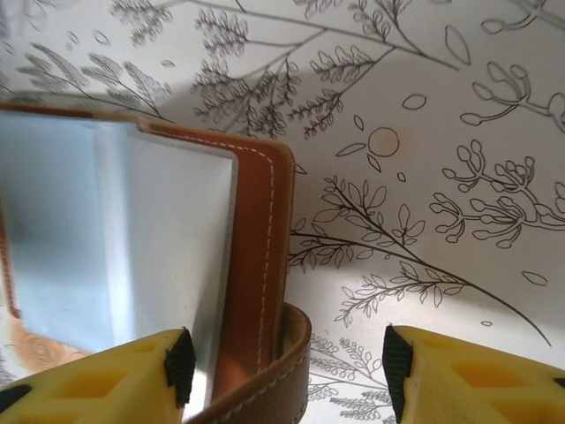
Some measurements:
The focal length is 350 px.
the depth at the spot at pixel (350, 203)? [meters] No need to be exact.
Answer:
0.11m
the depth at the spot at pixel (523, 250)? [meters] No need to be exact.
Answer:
0.10m
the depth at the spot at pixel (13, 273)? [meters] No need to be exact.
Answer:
0.15m
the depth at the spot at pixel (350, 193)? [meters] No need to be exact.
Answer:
0.11m
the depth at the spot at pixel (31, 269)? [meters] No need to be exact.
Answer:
0.14m
